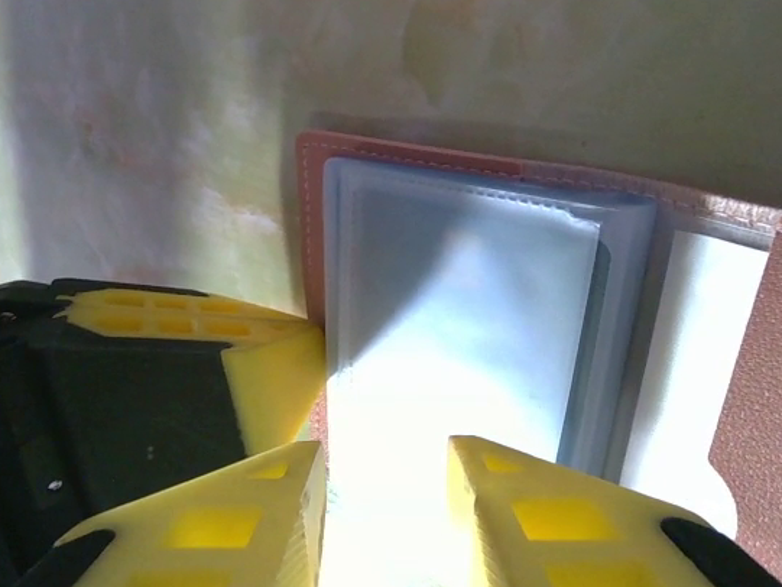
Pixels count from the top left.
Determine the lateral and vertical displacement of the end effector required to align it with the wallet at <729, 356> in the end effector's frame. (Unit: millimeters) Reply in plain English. Shift 52mm right and 21mm up.
